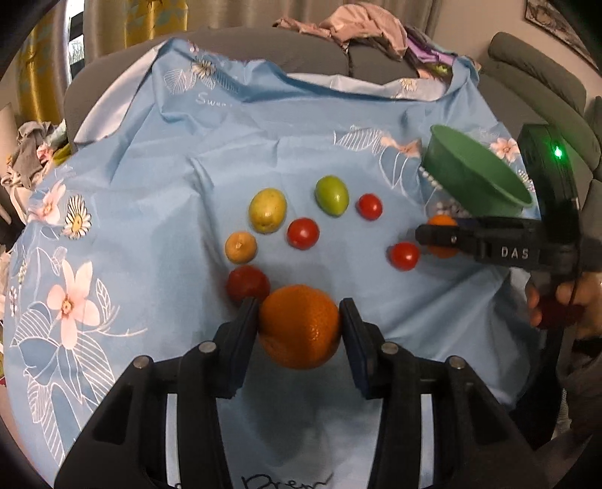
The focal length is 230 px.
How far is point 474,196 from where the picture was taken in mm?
223

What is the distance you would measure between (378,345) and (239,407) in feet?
0.323

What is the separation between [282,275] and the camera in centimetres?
18.7

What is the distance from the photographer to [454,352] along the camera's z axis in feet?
0.453

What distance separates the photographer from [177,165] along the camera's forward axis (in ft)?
0.700

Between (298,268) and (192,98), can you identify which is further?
(192,98)

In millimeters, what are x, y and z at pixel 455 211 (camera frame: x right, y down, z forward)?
(184, -42, 230)

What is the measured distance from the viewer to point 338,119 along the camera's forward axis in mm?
411

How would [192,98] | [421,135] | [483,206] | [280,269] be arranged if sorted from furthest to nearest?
[421,135]
[192,98]
[483,206]
[280,269]

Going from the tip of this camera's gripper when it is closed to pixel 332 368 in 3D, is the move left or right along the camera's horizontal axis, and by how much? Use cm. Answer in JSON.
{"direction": "right", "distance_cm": 2.1}

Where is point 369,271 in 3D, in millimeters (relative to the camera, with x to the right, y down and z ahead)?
(60, 23, 198)

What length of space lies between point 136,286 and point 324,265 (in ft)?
0.541

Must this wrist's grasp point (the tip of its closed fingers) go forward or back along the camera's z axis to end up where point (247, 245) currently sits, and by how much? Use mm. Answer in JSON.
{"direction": "forward", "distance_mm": 49}

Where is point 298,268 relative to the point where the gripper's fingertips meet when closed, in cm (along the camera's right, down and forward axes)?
(-0.3, -1.6, 6.3)

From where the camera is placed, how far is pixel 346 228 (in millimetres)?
229

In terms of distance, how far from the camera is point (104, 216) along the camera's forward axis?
0.183m

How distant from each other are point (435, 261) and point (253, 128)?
0.947ft

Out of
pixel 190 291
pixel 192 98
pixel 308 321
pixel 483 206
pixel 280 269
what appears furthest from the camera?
pixel 192 98

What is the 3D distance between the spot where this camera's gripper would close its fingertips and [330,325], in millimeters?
32

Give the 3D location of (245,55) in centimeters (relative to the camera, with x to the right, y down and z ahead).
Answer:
(-12.6, -42.7, 37.4)

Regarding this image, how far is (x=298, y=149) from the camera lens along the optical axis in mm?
279

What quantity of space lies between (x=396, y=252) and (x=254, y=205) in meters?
0.134

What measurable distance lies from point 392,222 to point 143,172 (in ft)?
0.969

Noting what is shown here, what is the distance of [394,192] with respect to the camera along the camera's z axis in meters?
0.279

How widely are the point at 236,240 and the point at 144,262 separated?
9.0 cm

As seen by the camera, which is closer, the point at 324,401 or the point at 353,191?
the point at 324,401

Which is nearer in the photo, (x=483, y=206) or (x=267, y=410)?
(x=267, y=410)
